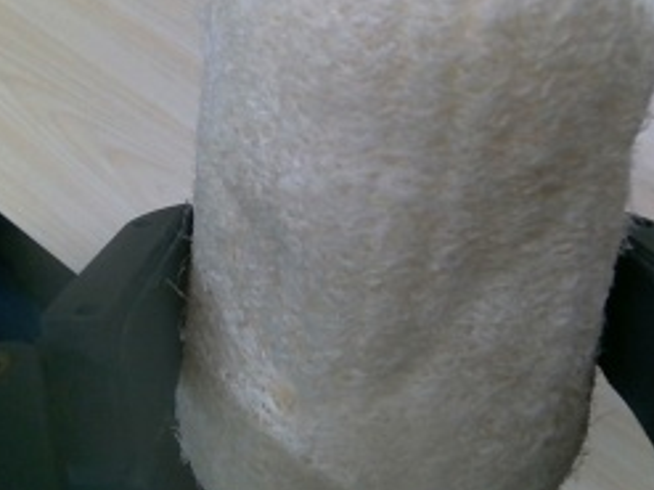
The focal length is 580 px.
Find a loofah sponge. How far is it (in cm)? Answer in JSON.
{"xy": [432, 75], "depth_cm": 5.7}
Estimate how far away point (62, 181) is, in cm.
31.8
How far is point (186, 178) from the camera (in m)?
0.289
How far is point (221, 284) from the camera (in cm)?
7.4
